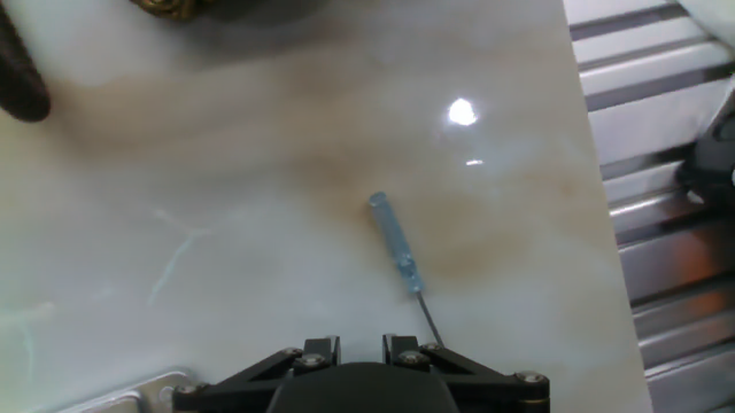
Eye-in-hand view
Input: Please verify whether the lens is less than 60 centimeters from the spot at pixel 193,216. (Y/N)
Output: Y
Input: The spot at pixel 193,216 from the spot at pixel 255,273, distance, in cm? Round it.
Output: 4
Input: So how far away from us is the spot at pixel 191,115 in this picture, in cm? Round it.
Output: 26
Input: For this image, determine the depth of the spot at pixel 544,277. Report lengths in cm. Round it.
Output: 29
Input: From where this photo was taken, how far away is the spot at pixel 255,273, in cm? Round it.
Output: 27
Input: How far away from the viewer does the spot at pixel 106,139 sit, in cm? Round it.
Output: 25
